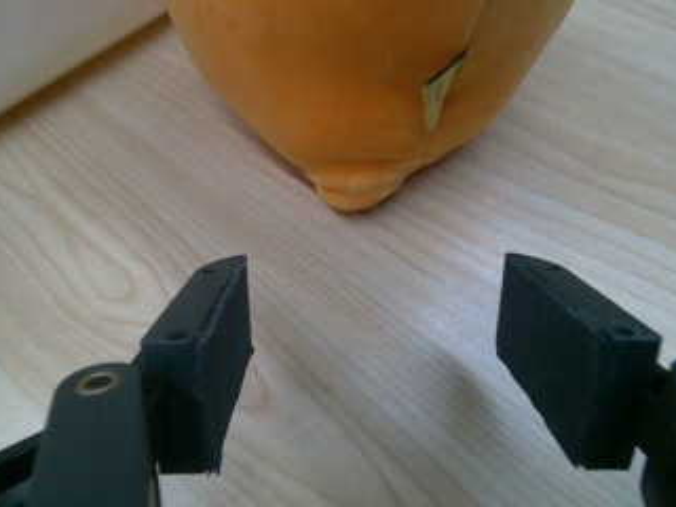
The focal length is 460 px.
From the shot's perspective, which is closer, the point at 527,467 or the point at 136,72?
the point at 527,467

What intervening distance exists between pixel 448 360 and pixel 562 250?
4.9cm

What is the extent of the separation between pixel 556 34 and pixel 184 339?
190mm

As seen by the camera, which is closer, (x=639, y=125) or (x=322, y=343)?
(x=322, y=343)

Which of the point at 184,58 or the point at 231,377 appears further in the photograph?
the point at 184,58

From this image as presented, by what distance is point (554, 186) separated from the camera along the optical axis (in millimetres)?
146

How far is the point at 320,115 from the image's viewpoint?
0.355 ft

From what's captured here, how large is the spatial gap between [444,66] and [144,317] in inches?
3.91

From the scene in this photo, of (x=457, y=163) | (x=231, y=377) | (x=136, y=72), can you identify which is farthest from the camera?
(x=136, y=72)

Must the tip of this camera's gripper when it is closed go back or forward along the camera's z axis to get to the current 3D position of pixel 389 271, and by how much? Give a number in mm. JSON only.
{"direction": "forward", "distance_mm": 20}

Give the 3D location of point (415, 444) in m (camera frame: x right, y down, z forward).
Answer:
(0.018, 0.045, 0.109)

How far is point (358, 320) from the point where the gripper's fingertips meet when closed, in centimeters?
1.7

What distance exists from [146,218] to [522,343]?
113 mm

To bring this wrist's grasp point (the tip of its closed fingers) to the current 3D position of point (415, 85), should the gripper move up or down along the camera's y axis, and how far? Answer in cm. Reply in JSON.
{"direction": "up", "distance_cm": 4.3}

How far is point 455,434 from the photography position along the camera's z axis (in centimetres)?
11.0

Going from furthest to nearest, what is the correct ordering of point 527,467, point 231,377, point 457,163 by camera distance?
point 457,163
point 527,467
point 231,377

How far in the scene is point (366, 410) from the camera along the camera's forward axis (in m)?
0.113

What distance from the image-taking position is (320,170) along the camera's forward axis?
12.6 centimetres

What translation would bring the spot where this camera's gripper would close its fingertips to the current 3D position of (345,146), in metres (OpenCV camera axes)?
(-0.006, -0.033, 0.003)

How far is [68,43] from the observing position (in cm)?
16.0

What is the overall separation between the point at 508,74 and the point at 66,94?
15.7 cm

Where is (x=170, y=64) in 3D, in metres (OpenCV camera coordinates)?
(-0.066, -0.074, 0.179)

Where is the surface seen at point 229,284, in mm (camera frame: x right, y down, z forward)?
(-20, 6, 83)

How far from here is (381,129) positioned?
110 millimetres

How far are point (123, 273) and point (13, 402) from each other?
42 millimetres

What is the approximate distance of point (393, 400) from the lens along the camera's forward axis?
114 millimetres

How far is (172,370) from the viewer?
6.5cm
